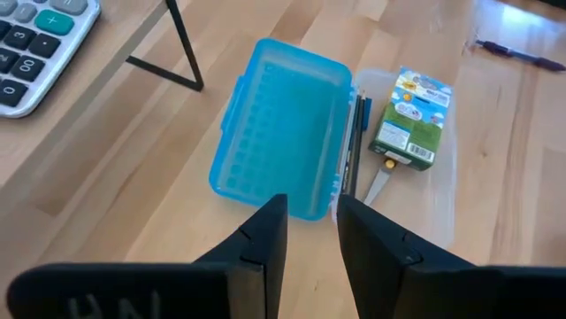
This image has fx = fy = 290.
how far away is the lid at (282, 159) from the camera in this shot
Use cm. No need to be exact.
Close to 35 centimeters.
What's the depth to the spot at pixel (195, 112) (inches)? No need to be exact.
I'd say 15 inches.
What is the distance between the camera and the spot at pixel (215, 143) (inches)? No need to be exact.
About 14 inches.
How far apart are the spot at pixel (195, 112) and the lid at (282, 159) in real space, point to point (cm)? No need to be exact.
Best guess: 13 centimeters.
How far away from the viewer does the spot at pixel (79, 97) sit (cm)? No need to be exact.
Estimated at 21 centimeters.
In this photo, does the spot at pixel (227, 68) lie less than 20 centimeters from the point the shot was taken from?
Nope.
